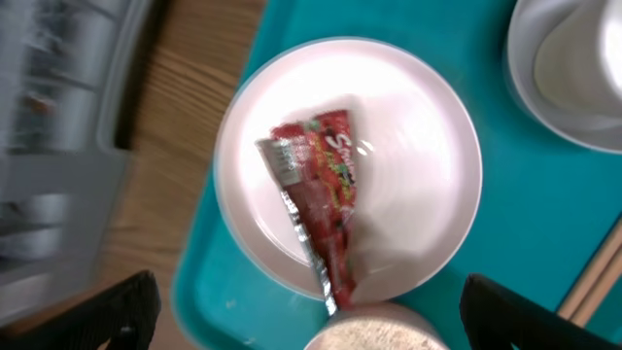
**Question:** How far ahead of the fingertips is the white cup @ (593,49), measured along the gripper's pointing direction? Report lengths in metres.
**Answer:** around 0.066 metres

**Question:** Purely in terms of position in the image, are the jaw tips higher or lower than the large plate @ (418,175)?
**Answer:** lower

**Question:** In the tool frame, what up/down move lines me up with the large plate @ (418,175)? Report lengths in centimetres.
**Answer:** 2.4 centimetres down

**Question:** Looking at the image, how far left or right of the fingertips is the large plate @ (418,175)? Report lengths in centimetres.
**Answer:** 7.9 centimetres right

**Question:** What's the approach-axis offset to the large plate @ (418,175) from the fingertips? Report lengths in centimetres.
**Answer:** around 13.5 centimetres

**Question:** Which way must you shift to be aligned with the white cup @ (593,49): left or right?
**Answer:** right

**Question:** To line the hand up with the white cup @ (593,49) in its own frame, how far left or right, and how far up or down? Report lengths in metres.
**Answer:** 0.116 metres right, 0.064 metres up

